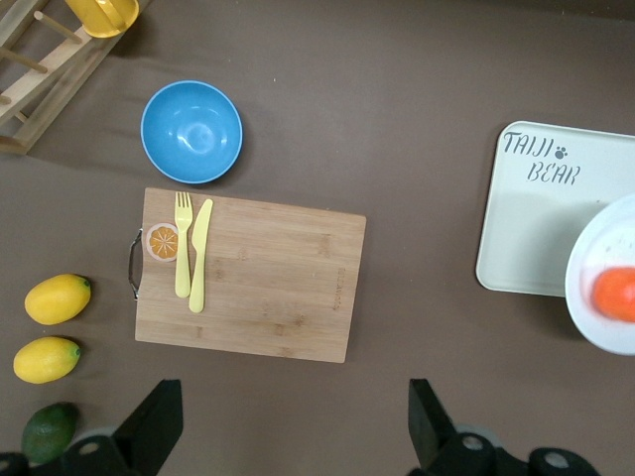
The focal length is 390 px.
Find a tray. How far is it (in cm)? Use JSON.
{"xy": [557, 174], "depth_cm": 60.4}
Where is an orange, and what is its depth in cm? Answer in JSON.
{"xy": [162, 237], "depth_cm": 57.2}
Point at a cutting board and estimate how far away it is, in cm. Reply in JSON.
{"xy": [281, 262], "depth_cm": 58.9}
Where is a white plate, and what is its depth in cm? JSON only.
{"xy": [589, 257], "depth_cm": 55.5}
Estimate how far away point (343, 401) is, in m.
0.641
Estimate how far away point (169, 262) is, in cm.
57.8
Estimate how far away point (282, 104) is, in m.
0.571
